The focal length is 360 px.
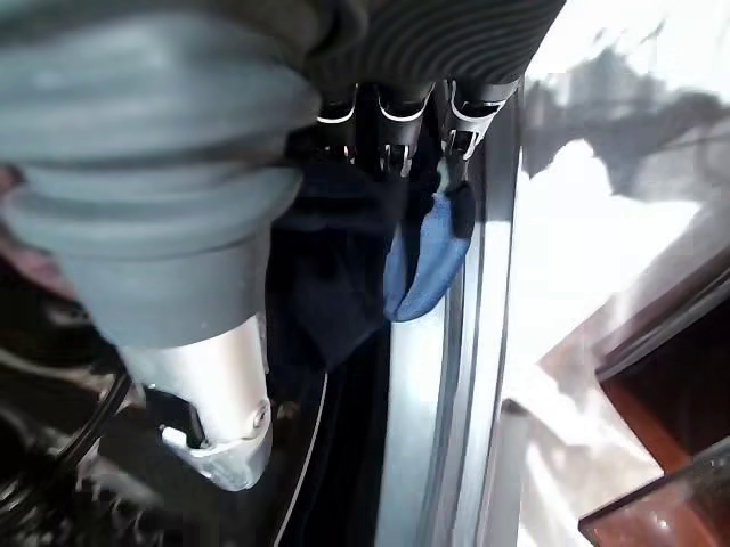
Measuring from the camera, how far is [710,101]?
352mm

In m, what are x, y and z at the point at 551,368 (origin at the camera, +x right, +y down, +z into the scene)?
(0.282, 0.108, 0.501)

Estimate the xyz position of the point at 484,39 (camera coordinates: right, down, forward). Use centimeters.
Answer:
(2.5, -4.6, 6.6)

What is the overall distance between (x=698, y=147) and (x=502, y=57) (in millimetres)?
451

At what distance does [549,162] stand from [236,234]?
1.568ft

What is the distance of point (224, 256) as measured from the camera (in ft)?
0.20

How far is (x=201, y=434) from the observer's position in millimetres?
80

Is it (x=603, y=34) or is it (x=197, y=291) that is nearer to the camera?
(x=197, y=291)

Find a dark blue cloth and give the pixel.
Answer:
[422, 256]

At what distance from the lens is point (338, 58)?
0.215ft

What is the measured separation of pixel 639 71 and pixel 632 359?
30.7cm

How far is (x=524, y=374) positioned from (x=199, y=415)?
0.54m

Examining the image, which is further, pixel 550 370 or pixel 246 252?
pixel 550 370

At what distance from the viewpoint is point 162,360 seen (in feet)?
0.23

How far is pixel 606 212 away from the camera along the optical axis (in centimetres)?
42.0

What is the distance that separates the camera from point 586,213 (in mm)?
429

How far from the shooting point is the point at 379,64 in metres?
0.07

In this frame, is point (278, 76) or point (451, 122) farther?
point (451, 122)
